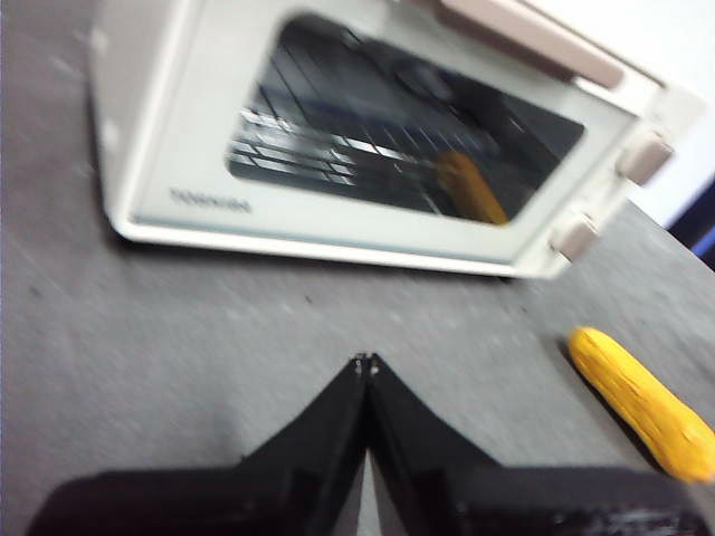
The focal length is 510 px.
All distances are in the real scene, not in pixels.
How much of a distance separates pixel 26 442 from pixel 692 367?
56.9 centimetres

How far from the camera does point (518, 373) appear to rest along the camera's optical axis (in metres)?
0.366

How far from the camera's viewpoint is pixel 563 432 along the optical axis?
33.9 centimetres

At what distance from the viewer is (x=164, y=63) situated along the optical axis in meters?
0.202

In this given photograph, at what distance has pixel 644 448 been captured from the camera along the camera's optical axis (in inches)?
14.55

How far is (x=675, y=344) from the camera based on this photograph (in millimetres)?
547

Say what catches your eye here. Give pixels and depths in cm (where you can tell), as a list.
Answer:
- corn (642, 402): 36.3 cm
- oven (369, 134)

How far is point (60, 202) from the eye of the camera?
0.281m

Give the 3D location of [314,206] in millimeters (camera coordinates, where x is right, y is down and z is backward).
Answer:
(-29, -35, -284)

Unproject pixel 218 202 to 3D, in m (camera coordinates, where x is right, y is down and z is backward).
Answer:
(-0.075, -0.033, -0.257)

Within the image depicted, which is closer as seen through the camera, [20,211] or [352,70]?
[352,70]

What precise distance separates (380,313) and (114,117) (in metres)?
0.193

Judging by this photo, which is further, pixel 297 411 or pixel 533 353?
pixel 533 353

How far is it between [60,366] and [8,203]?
0.355 feet

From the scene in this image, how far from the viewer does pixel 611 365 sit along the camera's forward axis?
15.09 inches

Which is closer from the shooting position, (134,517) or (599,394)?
(134,517)

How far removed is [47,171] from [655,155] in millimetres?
390

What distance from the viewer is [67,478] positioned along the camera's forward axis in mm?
181
